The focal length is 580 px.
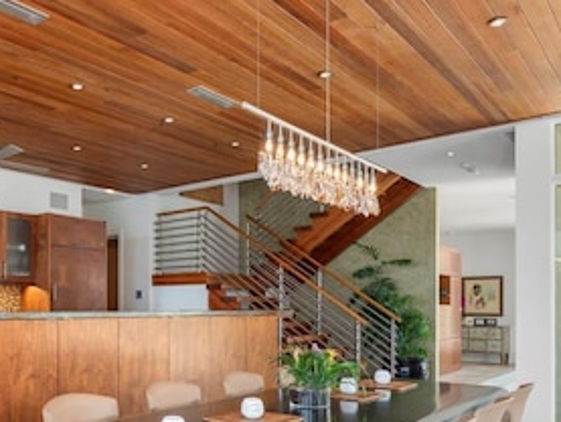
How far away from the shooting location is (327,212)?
8.70 metres

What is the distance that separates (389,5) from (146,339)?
2.76m

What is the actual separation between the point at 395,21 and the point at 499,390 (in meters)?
2.44

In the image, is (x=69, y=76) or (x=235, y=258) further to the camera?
(x=235, y=258)

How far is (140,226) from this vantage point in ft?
30.0

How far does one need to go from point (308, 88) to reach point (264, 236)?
5.23 metres

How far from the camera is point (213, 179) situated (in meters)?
8.30

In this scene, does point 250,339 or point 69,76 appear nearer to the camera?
point 69,76

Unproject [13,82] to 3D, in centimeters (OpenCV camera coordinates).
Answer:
(-208, -101, 439)

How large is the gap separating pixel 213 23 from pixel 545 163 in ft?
12.8

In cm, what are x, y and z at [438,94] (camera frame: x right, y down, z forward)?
(123, -92, 544)

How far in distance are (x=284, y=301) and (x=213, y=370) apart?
9.66 ft

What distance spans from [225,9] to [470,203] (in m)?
8.10

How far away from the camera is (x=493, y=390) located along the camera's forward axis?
403 centimetres

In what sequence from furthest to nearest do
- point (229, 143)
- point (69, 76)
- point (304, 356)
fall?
point (229, 143)
point (69, 76)
point (304, 356)

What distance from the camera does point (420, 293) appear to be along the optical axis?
9.04 m

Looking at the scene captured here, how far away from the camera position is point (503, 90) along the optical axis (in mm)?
5503

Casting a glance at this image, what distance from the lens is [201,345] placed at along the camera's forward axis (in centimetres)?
497

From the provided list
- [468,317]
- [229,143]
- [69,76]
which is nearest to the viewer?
[69,76]

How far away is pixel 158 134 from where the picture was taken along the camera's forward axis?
19.8 feet

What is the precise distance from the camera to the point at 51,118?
5.27 meters

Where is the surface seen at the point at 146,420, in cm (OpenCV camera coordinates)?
(-62, 98, 258)

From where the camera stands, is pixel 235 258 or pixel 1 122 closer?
pixel 1 122
